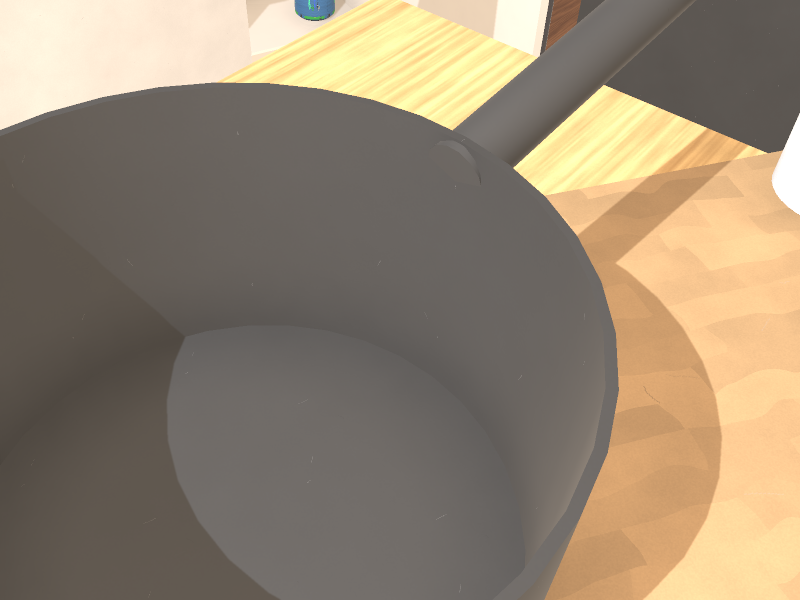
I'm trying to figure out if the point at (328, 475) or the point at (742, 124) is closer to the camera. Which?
the point at (328, 475)
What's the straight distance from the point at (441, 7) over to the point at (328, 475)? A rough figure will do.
1160 millimetres
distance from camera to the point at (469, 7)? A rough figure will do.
1260 millimetres
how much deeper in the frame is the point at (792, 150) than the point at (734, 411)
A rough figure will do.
80 millimetres
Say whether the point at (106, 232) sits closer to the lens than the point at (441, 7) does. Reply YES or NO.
YES
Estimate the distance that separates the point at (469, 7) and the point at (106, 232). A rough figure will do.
1079 millimetres
